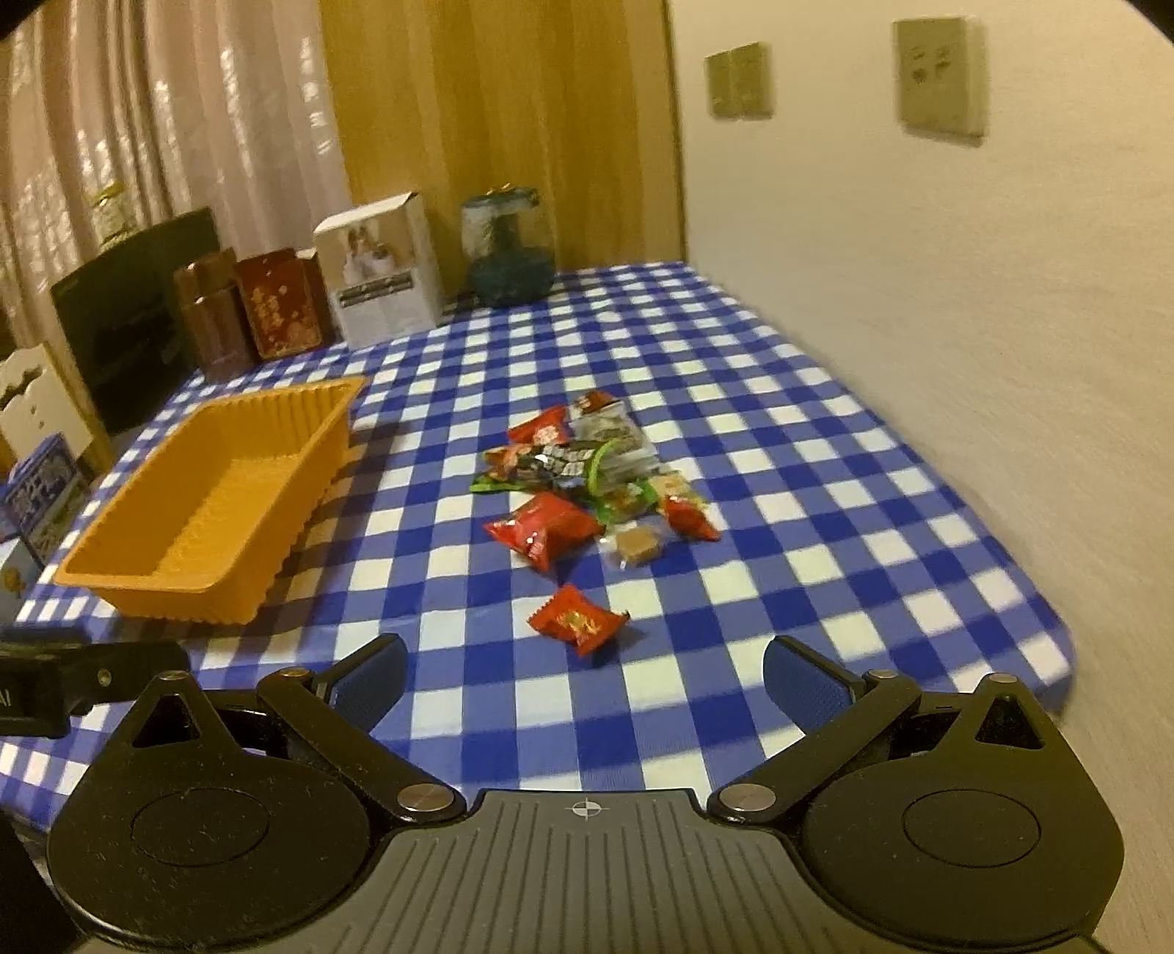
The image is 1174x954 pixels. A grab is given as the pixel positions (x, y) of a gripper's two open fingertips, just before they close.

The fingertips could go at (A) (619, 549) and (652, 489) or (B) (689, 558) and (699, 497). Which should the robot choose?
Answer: B

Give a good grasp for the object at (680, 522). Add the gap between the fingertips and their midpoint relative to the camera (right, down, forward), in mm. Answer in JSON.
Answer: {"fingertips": [[655, 527], [721, 517]], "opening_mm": 43, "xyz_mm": [65, 9, 342]}

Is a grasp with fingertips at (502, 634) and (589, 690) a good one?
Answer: No

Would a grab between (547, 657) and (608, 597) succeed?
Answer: Yes

